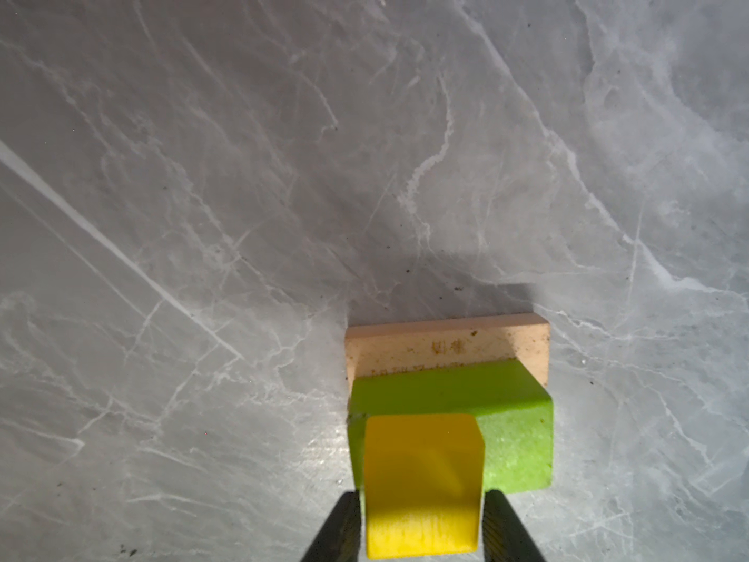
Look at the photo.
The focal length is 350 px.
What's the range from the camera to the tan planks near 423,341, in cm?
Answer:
12.6 cm
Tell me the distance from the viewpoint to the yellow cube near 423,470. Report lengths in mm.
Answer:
85 mm
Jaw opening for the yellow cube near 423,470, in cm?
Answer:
2.9 cm
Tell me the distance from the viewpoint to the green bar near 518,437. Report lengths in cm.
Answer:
10.5 cm
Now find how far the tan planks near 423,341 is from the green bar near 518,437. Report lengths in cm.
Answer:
4.3 cm
